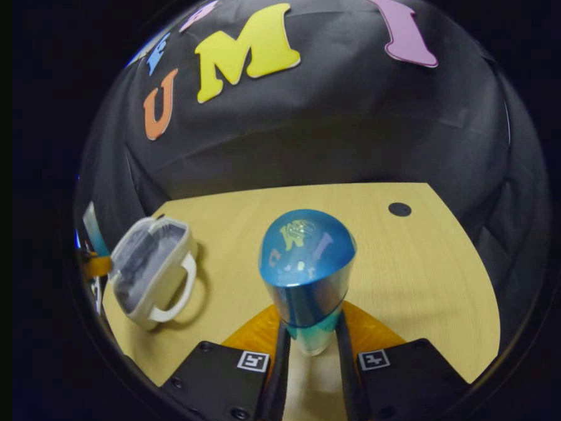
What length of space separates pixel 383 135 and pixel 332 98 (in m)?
0.191

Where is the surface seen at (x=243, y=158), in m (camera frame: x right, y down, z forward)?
(-0.128, -0.202, 0.668)

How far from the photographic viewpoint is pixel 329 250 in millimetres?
72

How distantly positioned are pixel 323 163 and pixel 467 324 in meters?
0.598

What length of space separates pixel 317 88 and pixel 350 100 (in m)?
0.099

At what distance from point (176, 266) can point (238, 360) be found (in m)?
0.329

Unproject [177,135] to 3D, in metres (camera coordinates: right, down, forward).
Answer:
(-0.407, -0.340, 0.676)

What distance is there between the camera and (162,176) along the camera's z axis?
74.7cm

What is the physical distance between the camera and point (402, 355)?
5.3 cm

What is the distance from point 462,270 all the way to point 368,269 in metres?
0.181

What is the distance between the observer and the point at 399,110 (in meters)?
0.454

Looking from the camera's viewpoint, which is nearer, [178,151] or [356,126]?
[356,126]

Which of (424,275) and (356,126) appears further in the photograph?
(356,126)

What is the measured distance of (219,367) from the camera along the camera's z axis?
0.191 feet

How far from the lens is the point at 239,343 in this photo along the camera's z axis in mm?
81

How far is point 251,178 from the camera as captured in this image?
2.341 ft

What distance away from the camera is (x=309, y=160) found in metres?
0.625

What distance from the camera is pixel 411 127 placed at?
0.476 meters

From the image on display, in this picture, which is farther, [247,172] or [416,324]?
[247,172]

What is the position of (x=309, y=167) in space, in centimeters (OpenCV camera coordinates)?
(9.0, -15.8, 63.9)

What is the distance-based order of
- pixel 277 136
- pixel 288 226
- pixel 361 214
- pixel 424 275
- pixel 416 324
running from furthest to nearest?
pixel 277 136
pixel 361 214
pixel 424 275
pixel 416 324
pixel 288 226

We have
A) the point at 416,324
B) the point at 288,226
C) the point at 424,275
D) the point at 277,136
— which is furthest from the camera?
the point at 277,136

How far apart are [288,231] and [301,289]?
0.086 feet
